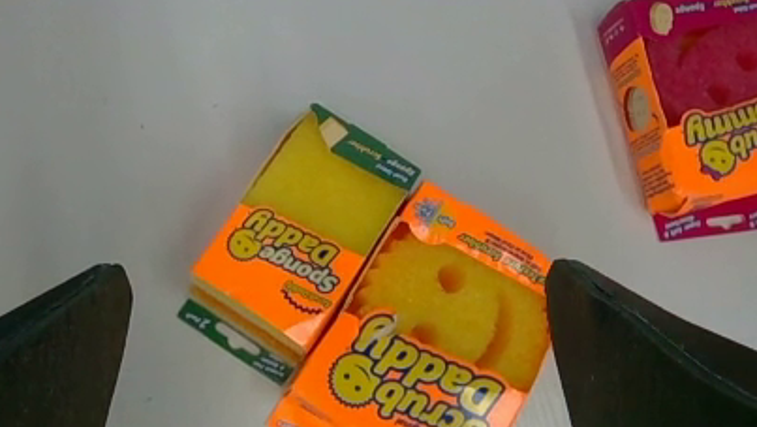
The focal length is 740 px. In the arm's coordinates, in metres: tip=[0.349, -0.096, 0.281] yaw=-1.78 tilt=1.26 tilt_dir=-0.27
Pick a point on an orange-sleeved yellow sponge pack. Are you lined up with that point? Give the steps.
Orange-sleeved yellow sponge pack: pixel (277, 271)
Spot straight below the gripper: (261, 405)
Gap right in the picture ~ 0.003 m
Gap up in the picture ~ 0.059 m
Picture right, in the arm's axes = (cos(yaw), sin(yaw)) = (cos(-1.78), sin(-1.78)) = (-0.208, -0.978)
Picture up, in the arm's axes = (-sin(yaw), cos(yaw)) = (0.978, -0.208)
Move = gap right * picture right + gap up * picture up = 0.003 * (-0.208, -0.978) + 0.059 * (0.978, -0.208) = (0.057, -0.015) m
Target = tip + move = (0.349, -0.096) + (0.057, -0.015) = (0.406, -0.111) m
Distance to move = sqrt(0.057**2 + (-0.015)**2) = 0.059 m
Lined up (within 0.02 m)? 0.059 >= 0.02, so no
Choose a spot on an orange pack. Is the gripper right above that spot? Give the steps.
Orange pack: pixel (410, 392)
Spot straight below the gripper: (261, 405)
Gap right in the picture ~ 0.072 m
Gap up in the picture ~ 0.003 m
Picture right, in the arm's axes = (cos(yaw), sin(yaw)) = (cos(-1.78), sin(-1.78)) = (-0.208, -0.978)
Picture up, in the arm's axes = (-sin(yaw), cos(yaw)) = (0.978, -0.208)
Move = gap right * picture right + gap up * picture up = 0.072 * (-0.208, -0.978) + 0.003 * (0.978, -0.208) = (-0.012, -0.071) m
Target = tip + move = (0.349, -0.096) + (-0.012, -0.071) = (0.337, -0.167) m
Distance to move = sqrt((-0.012)**2 + (-0.071)**2) = 0.072 m
Lined up (within 0.02 m)? 0.072 >= 0.02, so no
